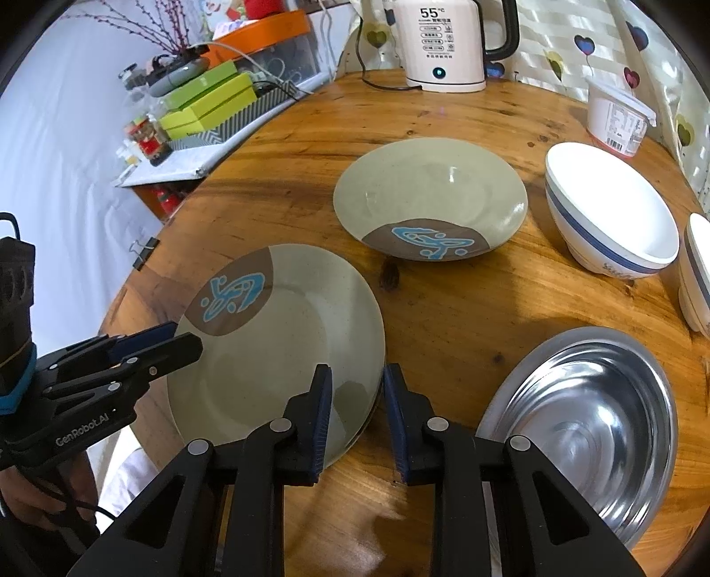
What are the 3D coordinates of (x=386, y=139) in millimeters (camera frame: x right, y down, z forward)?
(36, -182, 268)

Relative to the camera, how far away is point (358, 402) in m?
0.119

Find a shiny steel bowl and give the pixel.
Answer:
[590,412]

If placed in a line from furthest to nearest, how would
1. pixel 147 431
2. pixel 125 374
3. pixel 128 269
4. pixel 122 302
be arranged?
pixel 128 269, pixel 122 302, pixel 147 431, pixel 125 374

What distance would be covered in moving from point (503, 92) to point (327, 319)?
48.0cm

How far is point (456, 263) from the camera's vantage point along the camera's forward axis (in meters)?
0.171

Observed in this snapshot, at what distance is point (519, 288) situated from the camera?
0.152m

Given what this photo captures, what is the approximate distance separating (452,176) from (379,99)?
0.261 meters

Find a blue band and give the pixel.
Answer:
(596, 243)

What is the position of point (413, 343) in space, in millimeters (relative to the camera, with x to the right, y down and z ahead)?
(34, 24, 153)

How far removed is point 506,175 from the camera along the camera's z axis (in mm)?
177

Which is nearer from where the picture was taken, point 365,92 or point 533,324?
point 533,324

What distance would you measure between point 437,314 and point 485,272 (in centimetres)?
4.5

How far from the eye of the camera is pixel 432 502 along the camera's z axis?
0.351 ft

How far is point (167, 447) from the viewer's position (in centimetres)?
15.1

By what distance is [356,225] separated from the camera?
18.3cm

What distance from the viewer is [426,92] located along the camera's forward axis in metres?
0.334

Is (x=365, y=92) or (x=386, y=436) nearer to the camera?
(x=386, y=436)

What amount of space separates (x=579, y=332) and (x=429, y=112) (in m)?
0.328
